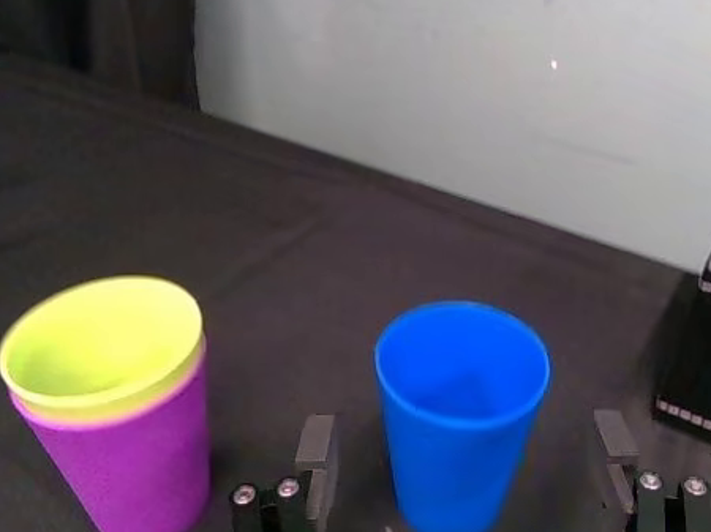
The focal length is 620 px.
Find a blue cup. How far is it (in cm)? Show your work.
Location: (460, 367)
Edges: (453, 302), (487, 530)
Size in the image = √((487 − 453)² + (530 − 302)²) = 231 px
Real size ≈ 9.4 cm
Depth = focal length × real size ÷ size in the image = 620 × 9.4 ÷ 231 = 25.2 cm
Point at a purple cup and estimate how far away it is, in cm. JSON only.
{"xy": [135, 469], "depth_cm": 21.0}
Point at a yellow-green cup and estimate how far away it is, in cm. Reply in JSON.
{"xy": [103, 351], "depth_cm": 24.0}
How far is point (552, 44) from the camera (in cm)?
67.4
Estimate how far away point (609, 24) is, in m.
0.632
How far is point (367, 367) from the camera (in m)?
0.335
